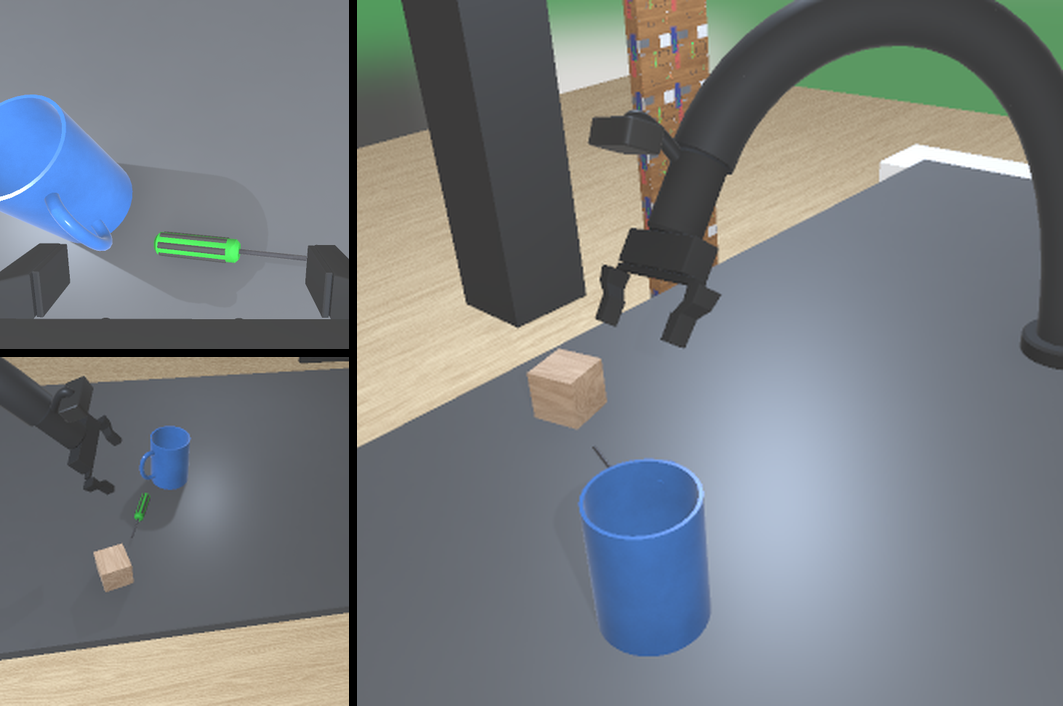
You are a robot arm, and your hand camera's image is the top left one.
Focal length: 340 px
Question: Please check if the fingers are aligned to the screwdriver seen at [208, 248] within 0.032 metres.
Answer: No.

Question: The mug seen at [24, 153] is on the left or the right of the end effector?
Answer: Left.

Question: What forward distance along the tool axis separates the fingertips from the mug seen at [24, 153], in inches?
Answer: 6.6 inches.

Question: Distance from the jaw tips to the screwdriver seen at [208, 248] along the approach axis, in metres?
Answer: 0.124 metres.

